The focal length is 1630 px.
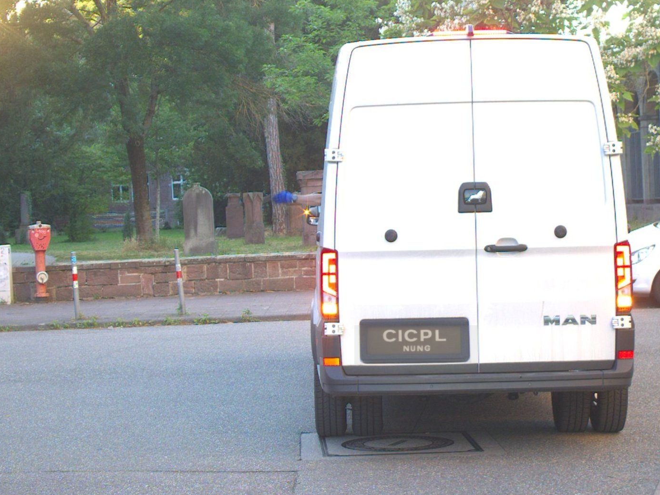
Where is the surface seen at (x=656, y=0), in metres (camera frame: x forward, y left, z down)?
(23.15, -4.63, -3.49)

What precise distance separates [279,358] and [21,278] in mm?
10645

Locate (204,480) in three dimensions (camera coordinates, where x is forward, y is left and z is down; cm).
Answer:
(931, 71, 132)

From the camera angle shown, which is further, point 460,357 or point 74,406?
point 74,406

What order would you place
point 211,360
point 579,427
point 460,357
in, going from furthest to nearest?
1. point 211,360
2. point 579,427
3. point 460,357

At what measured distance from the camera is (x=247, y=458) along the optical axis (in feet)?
33.1

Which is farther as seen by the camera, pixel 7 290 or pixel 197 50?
pixel 197 50

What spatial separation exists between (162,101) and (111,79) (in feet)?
24.5

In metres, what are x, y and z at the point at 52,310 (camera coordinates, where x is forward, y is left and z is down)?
(24.82, 4.22, 0.95)

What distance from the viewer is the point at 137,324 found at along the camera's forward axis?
22.8 m

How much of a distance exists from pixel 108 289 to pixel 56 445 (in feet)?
51.8

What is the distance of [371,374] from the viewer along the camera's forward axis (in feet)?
32.0

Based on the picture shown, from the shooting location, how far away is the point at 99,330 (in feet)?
72.2

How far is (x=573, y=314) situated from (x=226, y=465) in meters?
2.28

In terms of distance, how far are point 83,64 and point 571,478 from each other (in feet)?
113

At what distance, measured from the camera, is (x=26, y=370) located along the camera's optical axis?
52.5ft

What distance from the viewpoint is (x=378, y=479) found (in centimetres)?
934

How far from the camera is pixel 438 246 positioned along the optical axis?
9.71 m

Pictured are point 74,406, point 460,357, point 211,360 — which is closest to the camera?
point 460,357

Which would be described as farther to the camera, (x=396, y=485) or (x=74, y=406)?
(x=74, y=406)

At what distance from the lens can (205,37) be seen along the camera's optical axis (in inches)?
1590

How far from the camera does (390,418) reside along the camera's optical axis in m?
10.7

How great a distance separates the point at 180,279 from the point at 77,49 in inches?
997
